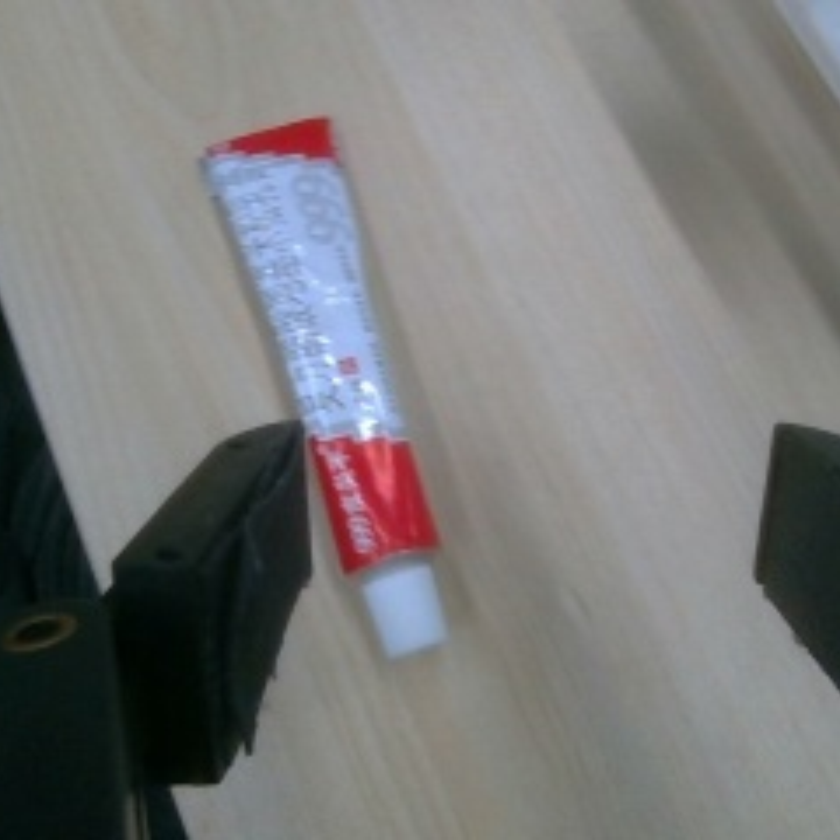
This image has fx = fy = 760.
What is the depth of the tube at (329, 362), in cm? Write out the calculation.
Real size: about 12.7 cm
Edge pixels: (261, 129), (415, 653)
Size in pixels = sqrt((415 - 261)^2 + (653 - 129)^2) = 546 px
Distance = focal length * real size / size in pixels = 760 * 12.7 / 546 = 17.7 cm
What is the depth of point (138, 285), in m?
0.184
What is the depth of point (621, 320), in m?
0.184
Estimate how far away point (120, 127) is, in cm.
19.3
